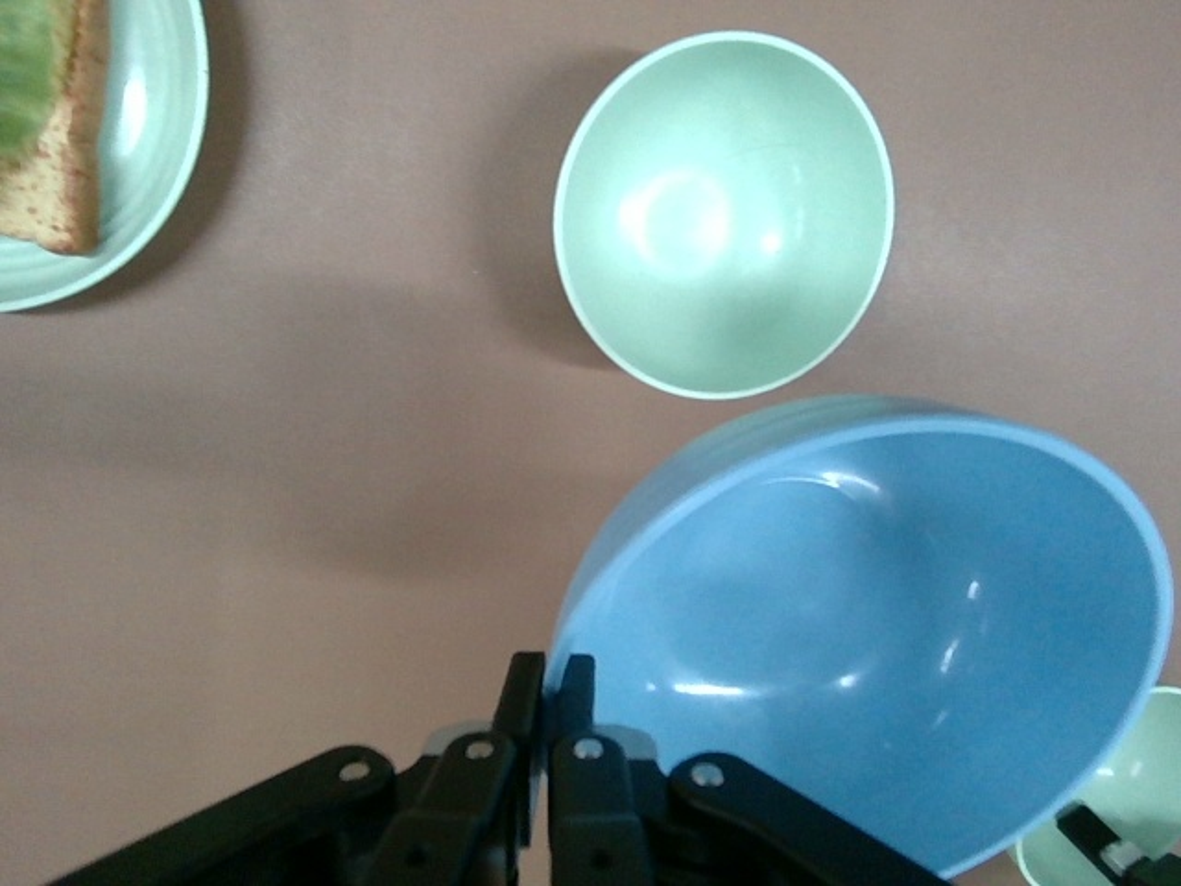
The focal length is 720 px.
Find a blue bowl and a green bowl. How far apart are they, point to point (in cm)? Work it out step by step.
Blue bowl: pixel (892, 600), depth ≈ 19.1 cm
Green bowl: pixel (1133, 792), depth ≈ 40.0 cm
Offset in the image plane ≈ 27.1 cm
Depth offset = 40.0 - 19.1 = 20.9 cm
Distance = √(offset in the image plane² + depth offset²) = √(27.1² + 20.9²) = 34.2 cm
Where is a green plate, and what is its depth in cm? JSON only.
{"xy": [157, 78], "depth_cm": 26.9}
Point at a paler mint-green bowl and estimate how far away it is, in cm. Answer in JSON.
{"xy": [724, 203], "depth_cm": 31.6}
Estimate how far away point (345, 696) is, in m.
0.371
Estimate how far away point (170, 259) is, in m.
0.298
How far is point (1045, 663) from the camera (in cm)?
16.6
